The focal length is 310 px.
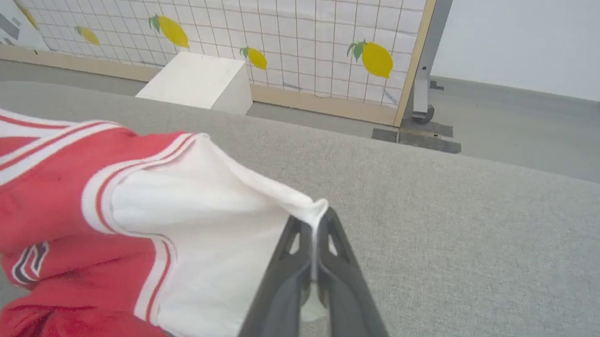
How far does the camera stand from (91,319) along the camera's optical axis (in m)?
0.183

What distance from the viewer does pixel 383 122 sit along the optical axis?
3.081ft

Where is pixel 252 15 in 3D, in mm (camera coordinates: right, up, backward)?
(-120, 391, -817)

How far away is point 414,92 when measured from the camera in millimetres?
900

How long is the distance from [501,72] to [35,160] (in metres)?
1.089

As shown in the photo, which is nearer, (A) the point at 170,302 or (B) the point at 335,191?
(A) the point at 170,302

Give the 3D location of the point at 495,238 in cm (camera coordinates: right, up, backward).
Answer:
(19.2, -6.9, -30.1)

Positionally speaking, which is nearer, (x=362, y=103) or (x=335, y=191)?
(x=335, y=191)

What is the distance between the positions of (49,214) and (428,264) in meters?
0.283

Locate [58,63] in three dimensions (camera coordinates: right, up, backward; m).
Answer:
(-0.904, 0.397, -1.178)

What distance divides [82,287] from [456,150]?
2.886 ft

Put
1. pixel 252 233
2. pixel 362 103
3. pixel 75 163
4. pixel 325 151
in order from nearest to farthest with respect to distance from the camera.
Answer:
pixel 252 233, pixel 75 163, pixel 325 151, pixel 362 103

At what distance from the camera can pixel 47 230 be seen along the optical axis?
0.515ft

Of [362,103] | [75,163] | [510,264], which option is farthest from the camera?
[362,103]

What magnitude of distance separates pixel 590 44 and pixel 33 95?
1235 mm

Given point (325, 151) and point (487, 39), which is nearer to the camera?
point (325, 151)

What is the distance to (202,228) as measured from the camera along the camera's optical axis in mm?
138

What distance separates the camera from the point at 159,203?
131 millimetres

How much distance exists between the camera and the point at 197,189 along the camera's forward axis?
0.435 ft

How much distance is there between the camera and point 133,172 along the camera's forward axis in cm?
13.8

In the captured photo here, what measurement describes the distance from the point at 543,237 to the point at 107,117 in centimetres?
54.5

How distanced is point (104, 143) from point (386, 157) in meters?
0.296

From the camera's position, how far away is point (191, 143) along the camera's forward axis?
158mm
